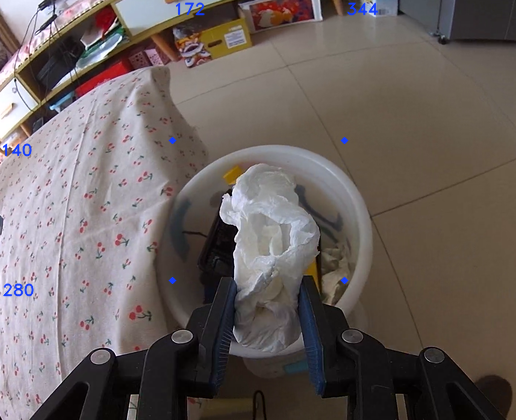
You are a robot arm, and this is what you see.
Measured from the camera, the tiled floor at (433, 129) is 58.2 cm away.
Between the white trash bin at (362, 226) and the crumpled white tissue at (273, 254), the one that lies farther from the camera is the white trash bin.
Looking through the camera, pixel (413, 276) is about 44.3 cm away.
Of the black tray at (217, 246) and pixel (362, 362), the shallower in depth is pixel (362, 362).
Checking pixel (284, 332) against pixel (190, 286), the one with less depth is pixel (284, 332).
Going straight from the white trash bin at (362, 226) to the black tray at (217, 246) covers 12.3 cm.
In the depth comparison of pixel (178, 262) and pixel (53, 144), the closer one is pixel (178, 262).
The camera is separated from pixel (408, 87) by 66.9 cm.
